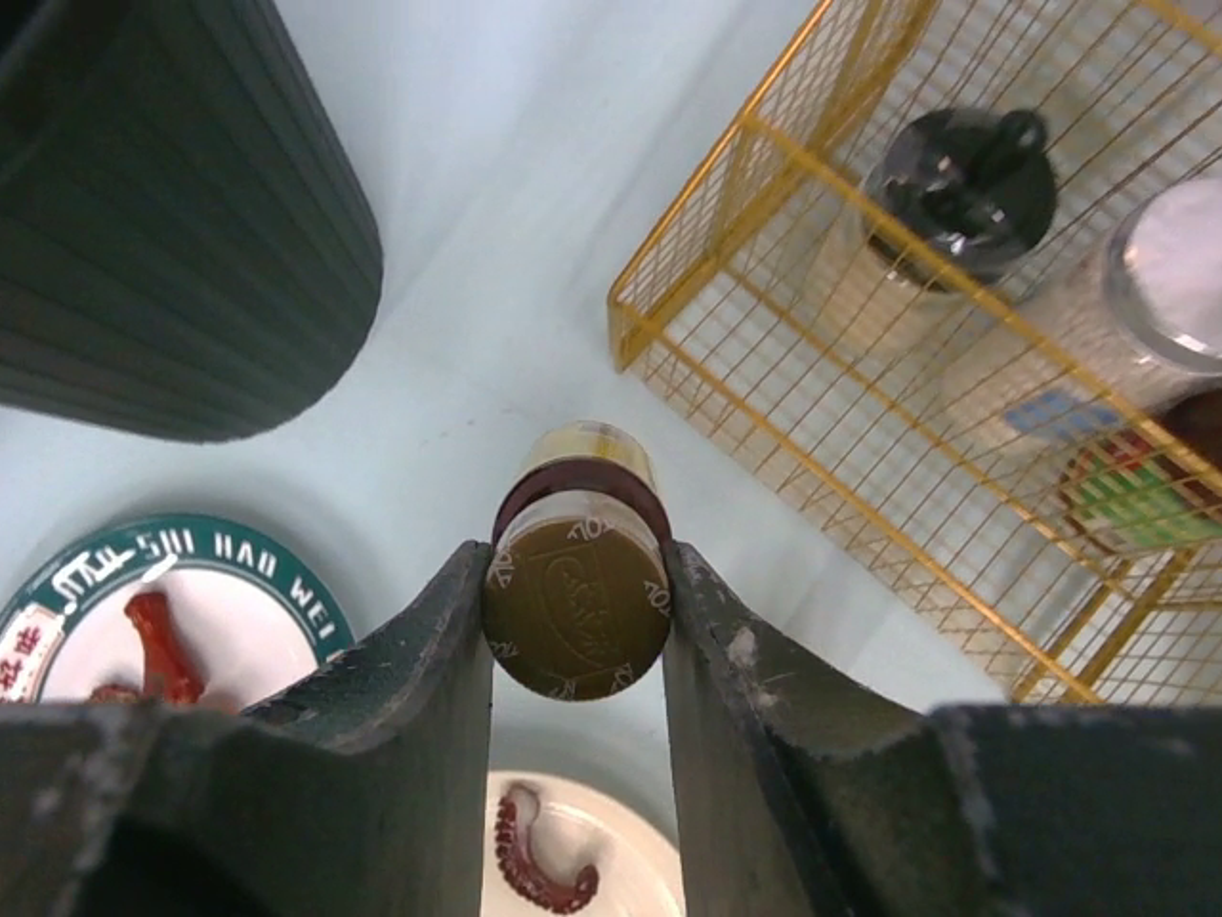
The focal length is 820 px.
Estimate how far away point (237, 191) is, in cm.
26.7
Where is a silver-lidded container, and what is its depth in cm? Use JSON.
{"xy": [1198, 291], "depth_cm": 23.4}
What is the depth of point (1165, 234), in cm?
23.7
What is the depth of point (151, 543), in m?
0.41
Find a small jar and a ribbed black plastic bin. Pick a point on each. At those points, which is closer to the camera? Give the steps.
Small jar: pixel (579, 593), depth ≈ 11.8 cm
Ribbed black plastic bin: pixel (73, 237), depth ≈ 21.5 cm
Compare the depths: 11.8 < 21.5
Closer: small jar
